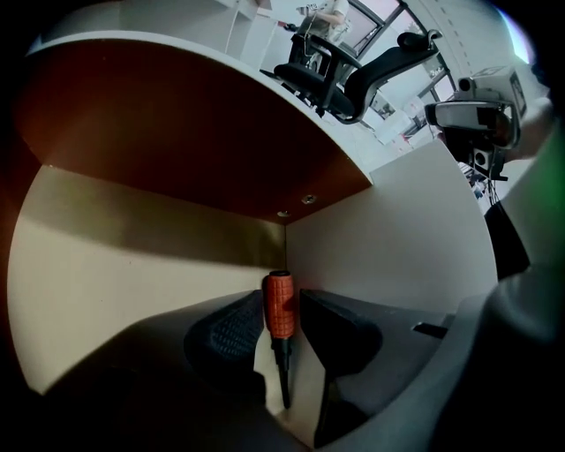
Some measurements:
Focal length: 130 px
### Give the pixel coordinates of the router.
Not visible.

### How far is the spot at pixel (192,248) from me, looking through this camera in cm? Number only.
8.6

